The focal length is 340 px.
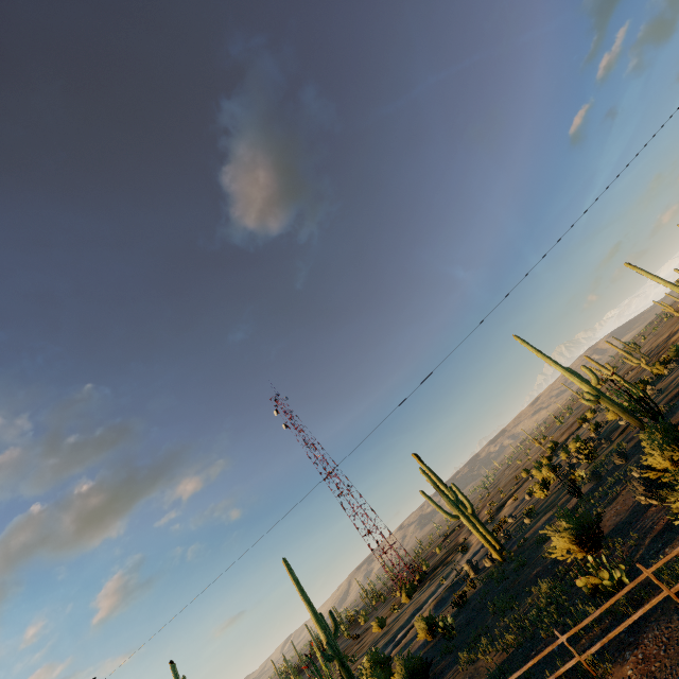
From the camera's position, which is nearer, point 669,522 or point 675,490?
point 669,522

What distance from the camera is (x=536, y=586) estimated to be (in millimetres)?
15742

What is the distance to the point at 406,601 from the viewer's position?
186 feet

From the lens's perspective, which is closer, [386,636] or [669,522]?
[669,522]

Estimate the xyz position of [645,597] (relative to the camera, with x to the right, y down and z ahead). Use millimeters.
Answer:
(7424, 6266, 8234)

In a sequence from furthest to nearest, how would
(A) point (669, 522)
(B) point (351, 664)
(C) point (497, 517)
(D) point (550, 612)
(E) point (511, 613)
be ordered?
(C) point (497, 517) > (B) point (351, 664) > (E) point (511, 613) > (D) point (550, 612) > (A) point (669, 522)

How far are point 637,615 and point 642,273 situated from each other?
31061 mm

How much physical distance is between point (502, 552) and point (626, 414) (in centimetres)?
1376

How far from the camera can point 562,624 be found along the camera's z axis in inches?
425

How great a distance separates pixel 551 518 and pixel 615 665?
20555mm

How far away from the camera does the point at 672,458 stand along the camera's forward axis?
1243 cm

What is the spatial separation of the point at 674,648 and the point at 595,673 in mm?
2116

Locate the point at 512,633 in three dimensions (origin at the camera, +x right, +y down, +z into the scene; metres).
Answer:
(6.86, 11.64, 13.42)

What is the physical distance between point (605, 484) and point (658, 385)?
2798cm

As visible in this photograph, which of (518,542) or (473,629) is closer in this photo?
(473,629)

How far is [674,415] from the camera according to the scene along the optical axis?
22.1 meters

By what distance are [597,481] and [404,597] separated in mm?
48608

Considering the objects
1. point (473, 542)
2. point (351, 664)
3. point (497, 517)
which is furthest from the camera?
point (497, 517)

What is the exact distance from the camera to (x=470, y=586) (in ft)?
82.1

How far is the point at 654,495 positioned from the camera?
1335cm

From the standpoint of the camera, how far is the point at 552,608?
40.2ft

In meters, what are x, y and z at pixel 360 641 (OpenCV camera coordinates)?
(4.24, 61.85, 69.56)

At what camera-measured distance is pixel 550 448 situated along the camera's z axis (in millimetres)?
79562
